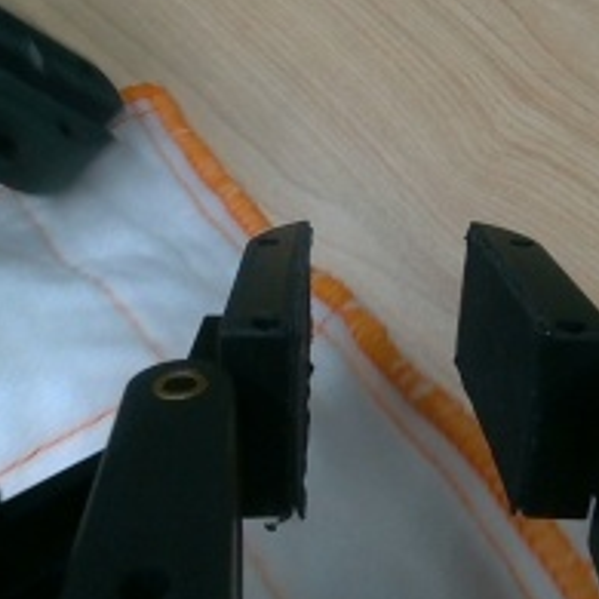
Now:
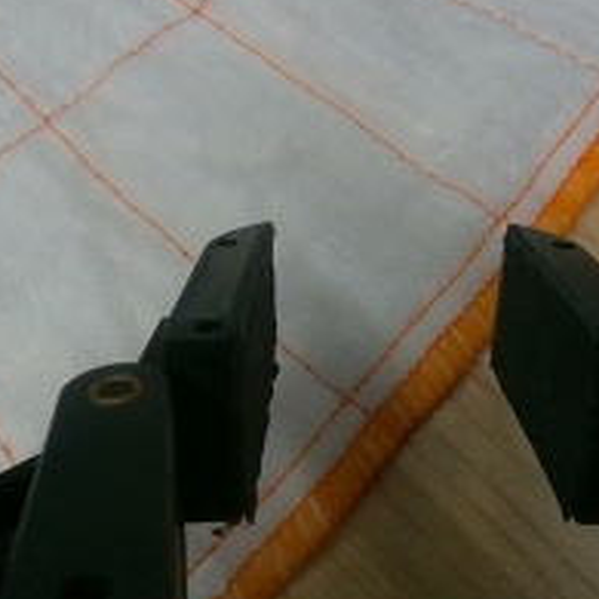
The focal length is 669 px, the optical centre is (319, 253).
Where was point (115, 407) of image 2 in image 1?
on the gripper
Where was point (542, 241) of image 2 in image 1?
on the gripper
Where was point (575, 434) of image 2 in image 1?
on the gripper
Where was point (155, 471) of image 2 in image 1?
on the gripper
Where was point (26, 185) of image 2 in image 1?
hidden
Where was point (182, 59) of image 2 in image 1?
hidden
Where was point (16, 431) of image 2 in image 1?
out of view
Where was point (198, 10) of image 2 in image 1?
hidden
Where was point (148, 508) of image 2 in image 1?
on the gripper
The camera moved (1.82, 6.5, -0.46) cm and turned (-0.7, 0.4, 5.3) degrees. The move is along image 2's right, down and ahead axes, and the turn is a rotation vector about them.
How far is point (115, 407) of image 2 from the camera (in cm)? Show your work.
Same point in image 1: it moves with the camera, so can't triangulate
Depth by eye ≈ 6.6 cm
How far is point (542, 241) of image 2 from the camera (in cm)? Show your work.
Same point in image 1: it moves with the camera, so can't triangulate
Depth by eye ≈ 9.1 cm
